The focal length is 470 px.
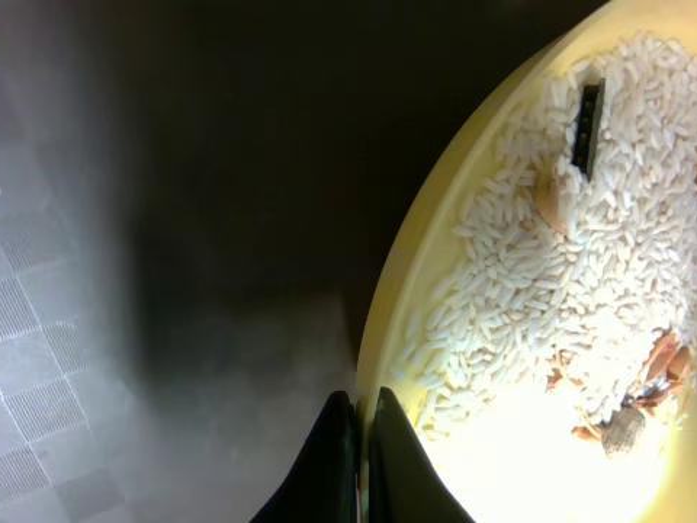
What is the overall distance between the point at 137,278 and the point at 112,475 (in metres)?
0.050

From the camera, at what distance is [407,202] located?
5.00 inches

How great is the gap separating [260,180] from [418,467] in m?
0.074

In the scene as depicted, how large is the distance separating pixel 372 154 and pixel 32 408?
3.86 inches

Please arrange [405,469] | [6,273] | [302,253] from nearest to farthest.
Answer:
[405,469]
[6,273]
[302,253]

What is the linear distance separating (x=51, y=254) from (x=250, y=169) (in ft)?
0.151

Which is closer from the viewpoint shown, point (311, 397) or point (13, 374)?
point (13, 374)

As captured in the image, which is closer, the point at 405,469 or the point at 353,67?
the point at 405,469

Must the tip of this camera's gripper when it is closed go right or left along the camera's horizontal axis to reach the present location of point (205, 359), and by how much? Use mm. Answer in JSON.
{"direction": "left", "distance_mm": 36}

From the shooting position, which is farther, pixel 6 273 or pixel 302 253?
pixel 302 253

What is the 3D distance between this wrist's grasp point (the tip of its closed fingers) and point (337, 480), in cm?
3.3

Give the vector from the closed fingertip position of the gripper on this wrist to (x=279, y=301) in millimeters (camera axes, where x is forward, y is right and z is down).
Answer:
(25, -18, -24)

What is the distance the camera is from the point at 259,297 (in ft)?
0.387

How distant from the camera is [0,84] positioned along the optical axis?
91 millimetres

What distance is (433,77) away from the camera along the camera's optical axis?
4.79 inches

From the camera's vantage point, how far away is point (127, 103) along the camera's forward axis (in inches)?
3.90

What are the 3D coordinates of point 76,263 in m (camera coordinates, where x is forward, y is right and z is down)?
(0.102, -0.059, 0.000)

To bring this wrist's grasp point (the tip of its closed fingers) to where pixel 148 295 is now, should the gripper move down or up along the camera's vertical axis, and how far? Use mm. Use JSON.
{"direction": "up", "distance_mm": 27}

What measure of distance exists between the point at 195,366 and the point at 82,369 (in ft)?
0.081

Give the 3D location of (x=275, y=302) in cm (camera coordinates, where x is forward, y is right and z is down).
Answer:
(12.0, -1.9, 1.0)

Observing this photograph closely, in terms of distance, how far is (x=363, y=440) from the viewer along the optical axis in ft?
0.269

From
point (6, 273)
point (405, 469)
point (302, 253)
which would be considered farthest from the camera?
point (302, 253)

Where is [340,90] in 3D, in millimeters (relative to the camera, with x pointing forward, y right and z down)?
(114, -2, -41)

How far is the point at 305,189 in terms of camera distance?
116mm

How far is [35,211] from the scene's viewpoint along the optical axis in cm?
9.8

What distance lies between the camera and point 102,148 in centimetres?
9.9

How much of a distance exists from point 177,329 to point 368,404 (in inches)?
2.09
